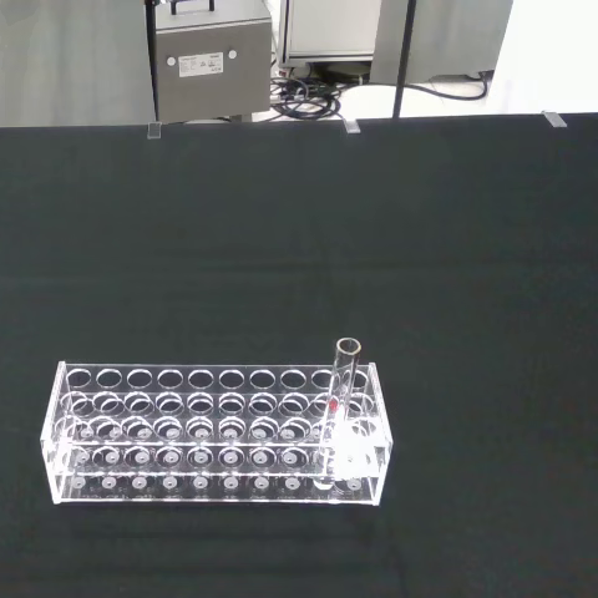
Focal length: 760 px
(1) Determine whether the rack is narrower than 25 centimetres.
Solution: Yes
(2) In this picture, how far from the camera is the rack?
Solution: About 56.9 centimetres
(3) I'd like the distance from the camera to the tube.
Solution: About 53.3 centimetres
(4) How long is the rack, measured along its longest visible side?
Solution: About 24.9 centimetres
